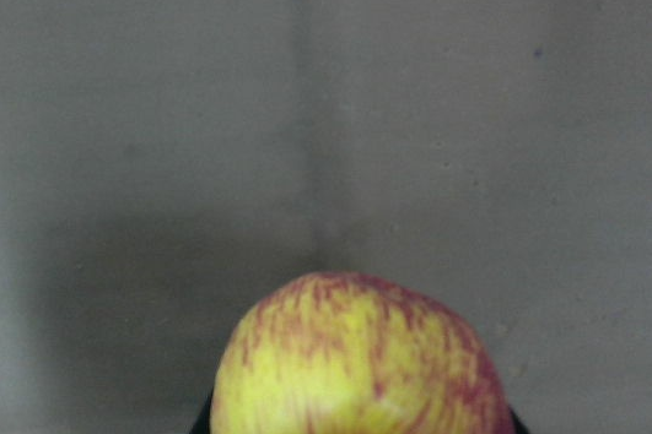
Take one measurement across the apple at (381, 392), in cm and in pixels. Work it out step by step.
Physical span ≈ 5.9 cm
Edges: (214, 392), (502, 392)
Span in the image = 502 − 214 = 288 px
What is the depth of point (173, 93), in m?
0.157
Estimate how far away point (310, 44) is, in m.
0.153
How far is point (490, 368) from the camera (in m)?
0.120
